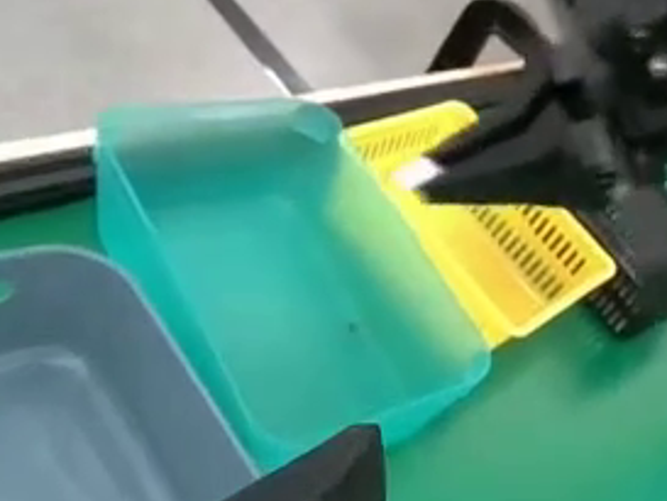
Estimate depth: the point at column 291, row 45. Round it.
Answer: 195 centimeters
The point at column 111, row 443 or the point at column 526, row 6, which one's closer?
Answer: the point at column 111, row 443
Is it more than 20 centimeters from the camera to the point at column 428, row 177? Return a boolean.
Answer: true
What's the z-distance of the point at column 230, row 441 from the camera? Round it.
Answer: 32 centimeters
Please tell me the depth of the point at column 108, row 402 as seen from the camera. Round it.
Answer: 37 centimeters
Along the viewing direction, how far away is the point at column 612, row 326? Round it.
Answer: 52 centimeters
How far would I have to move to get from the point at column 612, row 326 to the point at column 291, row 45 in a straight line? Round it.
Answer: 154 centimeters
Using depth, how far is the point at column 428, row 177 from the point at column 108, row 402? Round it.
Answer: 17 centimeters
